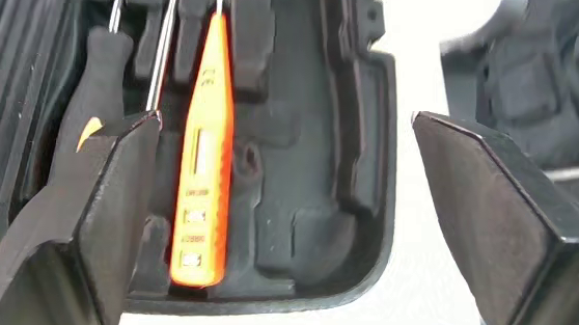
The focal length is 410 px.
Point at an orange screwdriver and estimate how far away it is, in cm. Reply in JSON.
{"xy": [200, 219], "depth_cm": 14.3}
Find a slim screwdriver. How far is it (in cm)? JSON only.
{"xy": [97, 103], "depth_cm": 15.5}
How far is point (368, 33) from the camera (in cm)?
18.4
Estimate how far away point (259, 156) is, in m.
0.165
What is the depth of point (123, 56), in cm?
16.7
